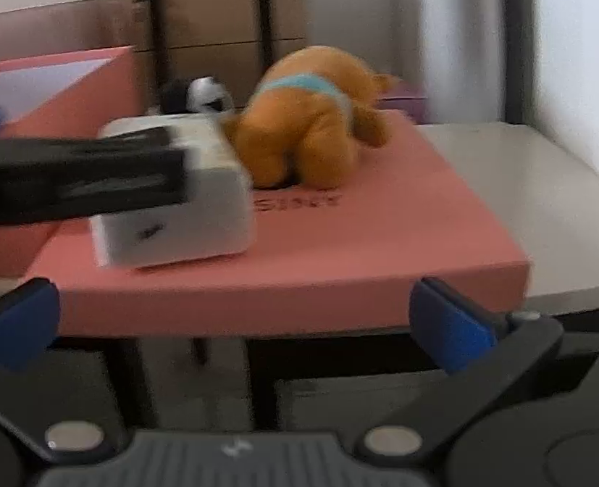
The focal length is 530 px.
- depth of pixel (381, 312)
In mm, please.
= 305
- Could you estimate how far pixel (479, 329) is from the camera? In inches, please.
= 4.0
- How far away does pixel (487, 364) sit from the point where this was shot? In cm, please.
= 7.8
